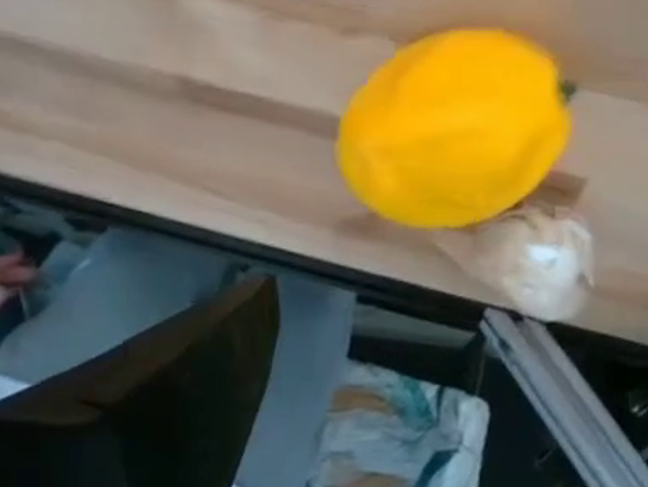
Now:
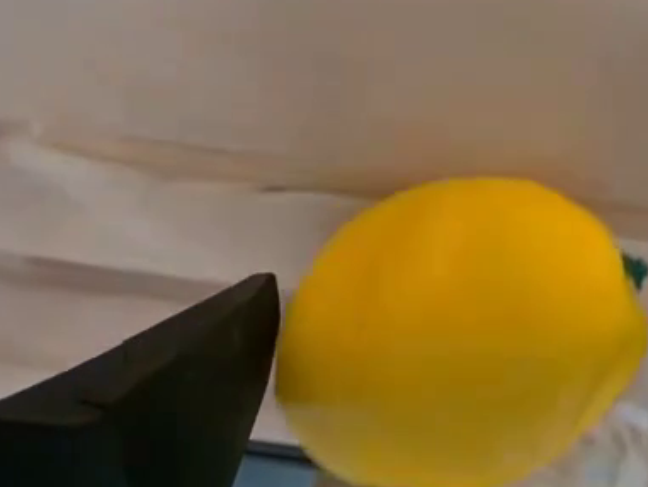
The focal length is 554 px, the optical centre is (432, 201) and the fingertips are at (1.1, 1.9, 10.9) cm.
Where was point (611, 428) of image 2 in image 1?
[556, 228]
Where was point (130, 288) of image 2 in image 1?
[250, 110]
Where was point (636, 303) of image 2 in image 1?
[563, 108]
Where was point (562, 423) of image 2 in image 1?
[502, 179]
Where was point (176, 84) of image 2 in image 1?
out of view
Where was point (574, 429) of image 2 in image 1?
[511, 188]
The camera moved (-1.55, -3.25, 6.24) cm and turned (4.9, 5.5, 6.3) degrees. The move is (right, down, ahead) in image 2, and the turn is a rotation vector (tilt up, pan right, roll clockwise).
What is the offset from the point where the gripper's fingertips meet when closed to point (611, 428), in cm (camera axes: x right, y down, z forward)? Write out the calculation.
In image 1: (556, 228)
Lens distortion: small
Without the rotation = (556, 228) rotated by (-4.9, -5.5, -6.3) degrees = (507, 264)
Parallax in y = 264 - 428 = -164 px
Pixels from centre = 264 - 201 = 63 px
Depth = (focal length · move down - pixels from centre · move ahead) / parallax = (554 · (-3.25) - 63 · 6.24) / (-164) = (-1800.5 - 393.12) / (-164) = -2193.62 / (-164) = 13.4 cm
Right of the camera = (x - centre x) · depth / focal length = (611 - 432) · 13.4 / 554 = 4.3 cm
Down from the camera = (y - centre y) · depth / focal length = (428 - 201) · 13.4 / 554 = 5.5 cm
Offset = (right, down, depth) - fingertips = (4.3, 5.5, 13.4) - (1.1, 1.9, 10.9) = (3.2, 3.6, 2.5) cm
Would closing now pinch that exact spot? no
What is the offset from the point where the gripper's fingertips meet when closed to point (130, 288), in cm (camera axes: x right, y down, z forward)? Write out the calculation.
In image 1: (250, 110)
Lens distortion: small
Without the rotation = (250, 110) rotated by (-4.9, -5.5, -6.3) degrees = (184, 180)
Parallax in y = 180 - 288 = -108 px
Pixels from centre = 180 - 201 = -21 px
Depth = (focal length · move down - pixels from centre · move ahead) / parallax = (554 · (-3.25) - (-21) · 6.24) / (-108) = (-1800.5 - (-131.04)) / (-108) = -1669.46 / (-108) = 15.5 cm
Right of the camera ≈ -8.6 cm
Down from the camera ≈ 2.5 cm
Offset = (right, down, depth) - fingertips = (-8.6, 2.5, 15.5) - (1.1, 1.9, 10.9) = (-9.7, 0.6, 4.6) cm
Would closing now pinch that exact spot? no
